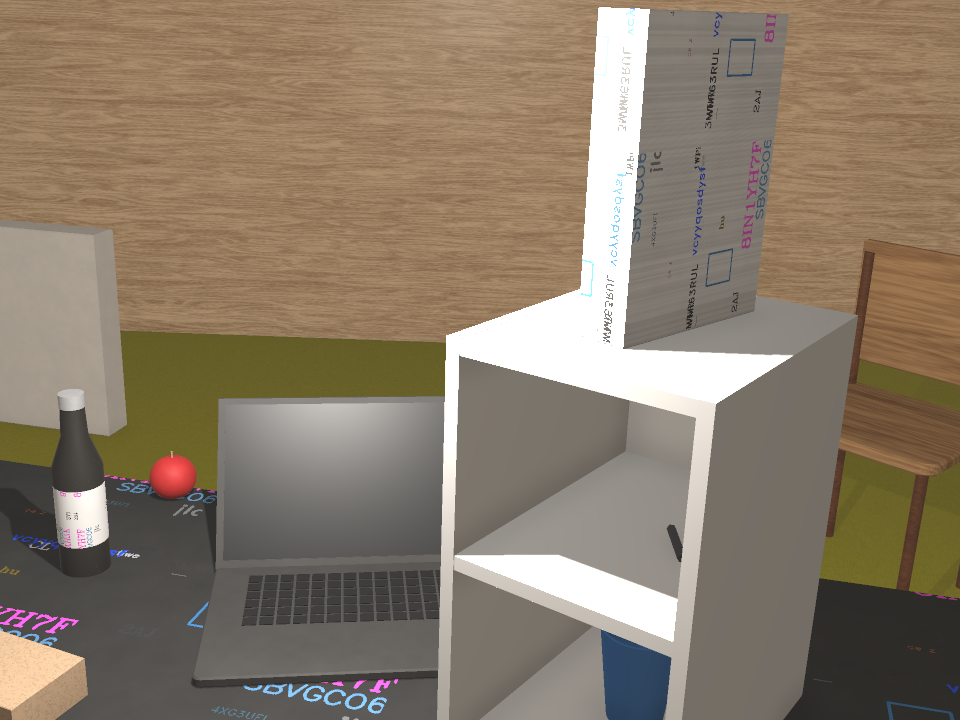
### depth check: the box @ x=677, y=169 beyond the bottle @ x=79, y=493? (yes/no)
No.

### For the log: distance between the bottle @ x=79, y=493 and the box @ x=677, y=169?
3 feet.

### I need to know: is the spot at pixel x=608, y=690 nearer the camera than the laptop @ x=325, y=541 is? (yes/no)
Yes.

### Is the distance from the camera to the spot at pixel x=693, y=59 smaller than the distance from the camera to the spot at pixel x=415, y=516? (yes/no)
Yes.

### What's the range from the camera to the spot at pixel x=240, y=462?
5 feet.

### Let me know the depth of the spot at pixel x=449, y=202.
15 feet.

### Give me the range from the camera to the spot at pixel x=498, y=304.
15 feet.

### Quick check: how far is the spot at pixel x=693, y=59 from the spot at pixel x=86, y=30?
13 feet.

